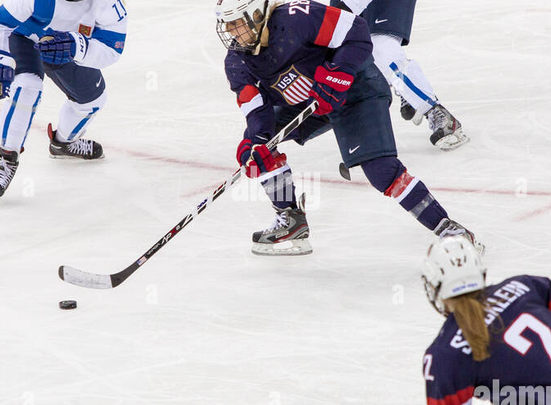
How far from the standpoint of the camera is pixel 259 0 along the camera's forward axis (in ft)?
29.8

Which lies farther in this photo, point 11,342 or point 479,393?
point 11,342

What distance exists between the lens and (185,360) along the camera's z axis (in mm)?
8433

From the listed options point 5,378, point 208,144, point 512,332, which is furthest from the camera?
point 208,144

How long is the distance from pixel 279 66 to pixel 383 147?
1.56 feet

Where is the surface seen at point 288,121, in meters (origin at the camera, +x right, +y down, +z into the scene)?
(0.05, -0.30, 9.95)

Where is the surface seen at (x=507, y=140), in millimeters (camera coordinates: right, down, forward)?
(1070, -285, 12159)

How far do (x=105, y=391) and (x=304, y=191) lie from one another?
339cm

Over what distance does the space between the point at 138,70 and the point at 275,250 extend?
4.81 m

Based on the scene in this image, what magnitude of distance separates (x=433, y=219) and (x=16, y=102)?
2.47m

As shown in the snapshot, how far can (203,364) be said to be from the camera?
27.4 feet

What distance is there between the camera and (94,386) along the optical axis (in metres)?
8.11

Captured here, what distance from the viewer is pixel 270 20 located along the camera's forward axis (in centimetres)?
934

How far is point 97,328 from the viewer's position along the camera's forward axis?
8934 millimetres

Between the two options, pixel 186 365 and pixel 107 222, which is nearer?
pixel 186 365

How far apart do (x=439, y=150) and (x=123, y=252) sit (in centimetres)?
230

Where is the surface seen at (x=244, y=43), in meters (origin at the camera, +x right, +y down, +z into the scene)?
(-0.11, -0.55, 9.17)

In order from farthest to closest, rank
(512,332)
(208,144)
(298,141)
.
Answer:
(208,144)
(298,141)
(512,332)

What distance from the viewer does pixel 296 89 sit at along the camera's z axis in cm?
947

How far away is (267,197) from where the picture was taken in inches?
435

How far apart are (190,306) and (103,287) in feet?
1.11

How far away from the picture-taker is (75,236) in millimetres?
10679

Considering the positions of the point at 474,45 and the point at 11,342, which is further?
the point at 474,45
